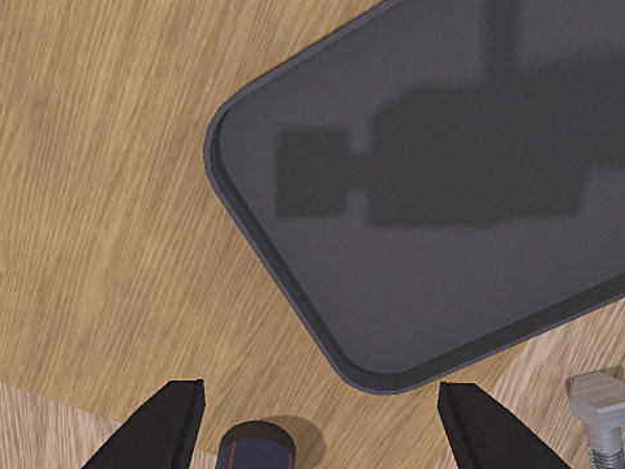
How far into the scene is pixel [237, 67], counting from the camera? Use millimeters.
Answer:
Approx. 245 mm.
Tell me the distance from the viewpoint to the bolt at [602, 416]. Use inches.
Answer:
Approx. 11.6 in.
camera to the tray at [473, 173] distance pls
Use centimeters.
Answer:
Approx. 26.6 cm.
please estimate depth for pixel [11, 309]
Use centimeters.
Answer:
Approx. 29.5 cm.
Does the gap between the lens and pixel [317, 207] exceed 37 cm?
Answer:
Nope.
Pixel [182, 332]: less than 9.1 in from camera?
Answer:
Nope.
